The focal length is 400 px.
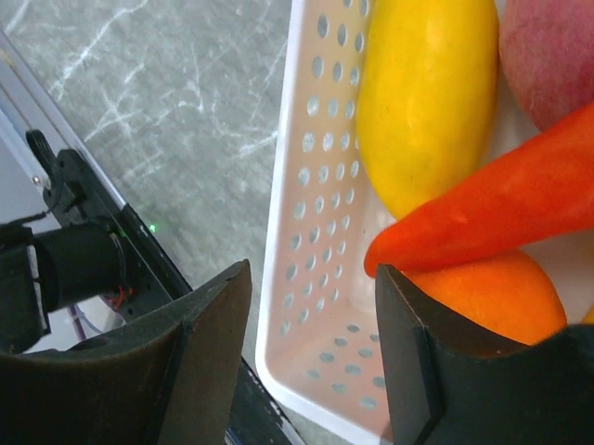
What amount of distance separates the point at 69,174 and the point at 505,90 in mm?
353

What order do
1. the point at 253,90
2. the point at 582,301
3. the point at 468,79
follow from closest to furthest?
the point at 468,79 → the point at 582,301 → the point at 253,90

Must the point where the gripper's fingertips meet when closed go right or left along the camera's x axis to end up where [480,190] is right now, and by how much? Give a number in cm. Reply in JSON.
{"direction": "right", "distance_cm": 5.5}

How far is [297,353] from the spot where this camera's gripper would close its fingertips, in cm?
7.1

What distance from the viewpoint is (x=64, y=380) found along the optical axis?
1.89 inches

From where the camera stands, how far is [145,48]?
307 millimetres

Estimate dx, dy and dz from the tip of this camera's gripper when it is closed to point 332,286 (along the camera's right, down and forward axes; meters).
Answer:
(0.014, 0.018, 0.080)

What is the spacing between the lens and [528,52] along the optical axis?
5.04 inches

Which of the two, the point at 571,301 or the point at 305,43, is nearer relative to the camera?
the point at 305,43

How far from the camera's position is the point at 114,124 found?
344 mm

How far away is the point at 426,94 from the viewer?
0.492ft

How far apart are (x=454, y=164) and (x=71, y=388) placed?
0.474ft

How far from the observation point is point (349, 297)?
0.253 meters

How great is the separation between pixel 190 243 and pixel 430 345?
0.273 meters

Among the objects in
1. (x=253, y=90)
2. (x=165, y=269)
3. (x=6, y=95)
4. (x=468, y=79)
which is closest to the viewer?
(x=468, y=79)

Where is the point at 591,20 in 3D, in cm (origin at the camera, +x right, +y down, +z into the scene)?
(8.6, -5.9, 10.9)

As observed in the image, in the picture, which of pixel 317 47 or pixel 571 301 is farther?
pixel 571 301

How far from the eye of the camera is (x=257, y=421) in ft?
1.056

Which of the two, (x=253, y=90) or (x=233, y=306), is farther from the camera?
(x=253, y=90)

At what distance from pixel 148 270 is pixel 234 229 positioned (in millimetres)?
96

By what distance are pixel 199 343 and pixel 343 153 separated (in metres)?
0.129

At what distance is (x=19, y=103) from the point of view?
0.410 meters

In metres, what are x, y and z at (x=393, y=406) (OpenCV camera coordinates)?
(0.026, 0.049, 0.105)

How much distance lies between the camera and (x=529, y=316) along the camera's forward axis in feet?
0.467

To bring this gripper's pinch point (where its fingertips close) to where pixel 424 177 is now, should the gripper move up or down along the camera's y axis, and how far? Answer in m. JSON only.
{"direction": "up", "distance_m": 0.036}

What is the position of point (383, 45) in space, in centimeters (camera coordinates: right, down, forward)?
(3.5, -7.2, 16.0)

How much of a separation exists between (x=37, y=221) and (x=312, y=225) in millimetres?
324
